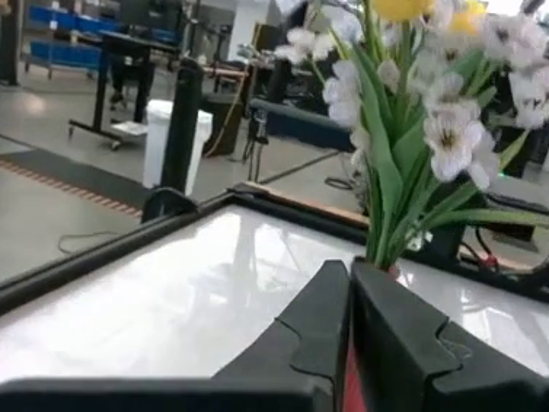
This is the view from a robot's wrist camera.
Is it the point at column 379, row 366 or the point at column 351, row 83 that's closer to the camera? Looks like the point at column 379, row 366.
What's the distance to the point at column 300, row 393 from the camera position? Estimated at 35 millimetres.
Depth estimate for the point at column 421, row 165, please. 277 millimetres.
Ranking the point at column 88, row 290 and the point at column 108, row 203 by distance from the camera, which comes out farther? The point at column 108, row 203 sits farther back.
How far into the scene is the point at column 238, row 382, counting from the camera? I'd say 36 millimetres.
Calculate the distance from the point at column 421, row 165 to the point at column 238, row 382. About 261 millimetres.
